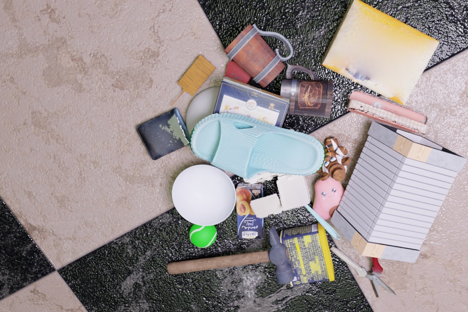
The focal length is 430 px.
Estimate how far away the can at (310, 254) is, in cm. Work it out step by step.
Edges: (301, 226), (313, 282)
Physical size across the view ≈ 13.8 cm
Apparent size = √((313 - 301)² + (282 - 226)²) = 57 px
Distance from the camera = focal length · physical size / apparent size = 430 · 13.8 / 57 = 104.1 cm
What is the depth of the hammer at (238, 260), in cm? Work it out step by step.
Edges: (168, 273), (278, 234)
Physical size across the view ≈ 27.8 cm
Apparent size = √((278 - 168)² + (273 - 234)²) = 117 px
Distance from the camera = focal length · physical size / apparent size = 430 · 27.8 / 117 = 102.2 cm
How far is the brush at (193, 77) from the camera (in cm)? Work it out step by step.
Edges: (208, 60), (171, 105)
Physical size across the view ≈ 12.8 cm
Apparent size = √((208 - 171)² + (105 - 60)²) = 58 px
Distance from the camera = focal length · physical size / apparent size = 430 · 12.8 / 58 = 94.9 cm
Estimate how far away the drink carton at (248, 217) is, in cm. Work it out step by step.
Edges: (249, 183), (250, 239)
Physical size across the view ≈ 13.2 cm
Apparent size = √((250 - 249)² + (239 - 183)²) = 56 px
Distance from the camera = focal length · physical size / apparent size = 430 · 13.2 / 56 = 101.4 cm
